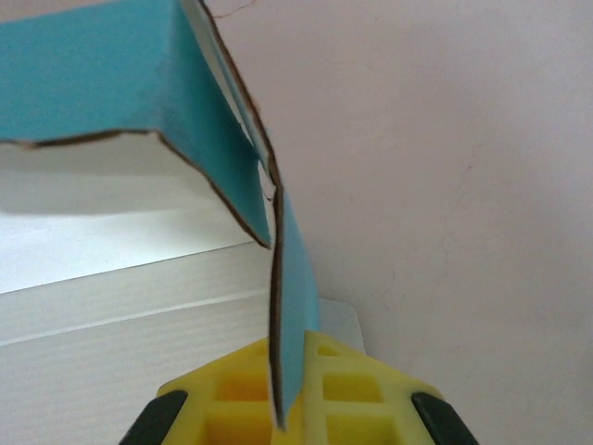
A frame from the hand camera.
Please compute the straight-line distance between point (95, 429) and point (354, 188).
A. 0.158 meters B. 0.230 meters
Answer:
A
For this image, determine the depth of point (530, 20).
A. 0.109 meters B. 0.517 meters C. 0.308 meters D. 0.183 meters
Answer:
D
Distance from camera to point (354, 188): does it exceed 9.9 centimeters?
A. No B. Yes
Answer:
B
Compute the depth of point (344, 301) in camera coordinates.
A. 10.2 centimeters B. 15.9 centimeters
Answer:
B
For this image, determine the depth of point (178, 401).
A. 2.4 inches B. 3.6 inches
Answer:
A
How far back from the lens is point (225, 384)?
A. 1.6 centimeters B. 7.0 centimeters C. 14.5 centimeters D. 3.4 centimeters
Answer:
B
